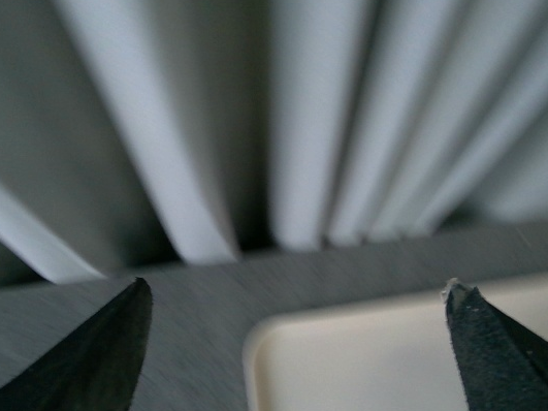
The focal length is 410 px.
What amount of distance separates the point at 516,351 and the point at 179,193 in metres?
0.283

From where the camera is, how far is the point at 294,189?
345mm

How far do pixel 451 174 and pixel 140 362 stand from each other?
0.326m

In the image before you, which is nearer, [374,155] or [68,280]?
[374,155]

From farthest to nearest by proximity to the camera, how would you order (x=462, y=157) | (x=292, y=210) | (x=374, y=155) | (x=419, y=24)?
1. (x=292, y=210)
2. (x=462, y=157)
3. (x=374, y=155)
4. (x=419, y=24)

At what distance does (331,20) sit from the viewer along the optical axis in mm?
227

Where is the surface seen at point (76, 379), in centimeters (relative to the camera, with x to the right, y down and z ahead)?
(-3.3, 2.9, 6.7)

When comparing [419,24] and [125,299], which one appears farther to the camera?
[419,24]

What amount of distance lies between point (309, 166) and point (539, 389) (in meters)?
0.256

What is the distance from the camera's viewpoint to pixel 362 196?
353 mm

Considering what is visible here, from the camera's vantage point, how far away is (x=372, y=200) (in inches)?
14.22

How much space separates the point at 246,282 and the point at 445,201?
0.206 meters

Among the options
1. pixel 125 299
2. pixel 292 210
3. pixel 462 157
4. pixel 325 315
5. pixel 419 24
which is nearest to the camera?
pixel 125 299

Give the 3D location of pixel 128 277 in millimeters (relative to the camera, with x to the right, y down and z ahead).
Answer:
(-153, 75, 427)

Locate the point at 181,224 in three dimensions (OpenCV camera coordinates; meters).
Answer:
(-0.082, 0.017, 0.361)

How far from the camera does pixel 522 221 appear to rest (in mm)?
429

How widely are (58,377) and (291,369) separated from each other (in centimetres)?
35.0

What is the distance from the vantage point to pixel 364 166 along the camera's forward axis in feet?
1.054

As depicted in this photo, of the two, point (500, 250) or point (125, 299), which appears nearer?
point (125, 299)

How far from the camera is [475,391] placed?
0.272 ft

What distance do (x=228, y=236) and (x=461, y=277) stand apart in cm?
22.7

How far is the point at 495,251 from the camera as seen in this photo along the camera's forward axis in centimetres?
41.4

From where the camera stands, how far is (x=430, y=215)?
1.296ft
